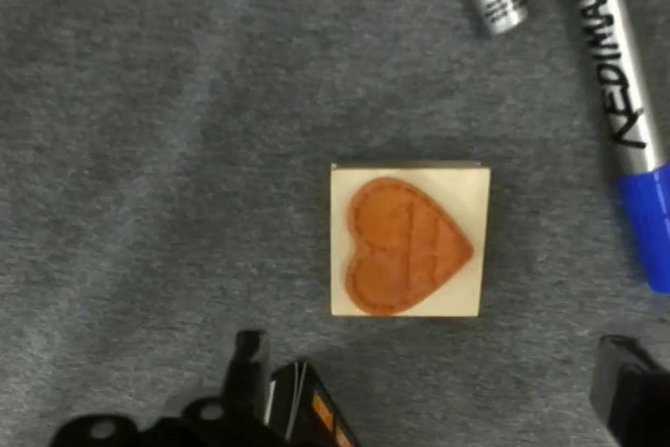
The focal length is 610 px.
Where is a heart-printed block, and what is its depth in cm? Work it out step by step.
Pixel: (414, 248)
Edges: (352, 198), (430, 294)
Span in pixels = sqrt((430 - 352)^2 + (294 - 198)^2) = 124 px
Real span: about 4.2 cm
Depth = focal length * real span / span in pixels = 610 * 4.2 / 124 = 20.7 cm
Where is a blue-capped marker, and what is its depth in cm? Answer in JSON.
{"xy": [651, 188], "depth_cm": 20.4}
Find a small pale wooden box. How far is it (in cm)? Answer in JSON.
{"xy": [454, 181], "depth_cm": 20.1}
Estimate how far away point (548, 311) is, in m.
0.234
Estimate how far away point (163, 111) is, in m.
0.210
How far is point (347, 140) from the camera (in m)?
0.212
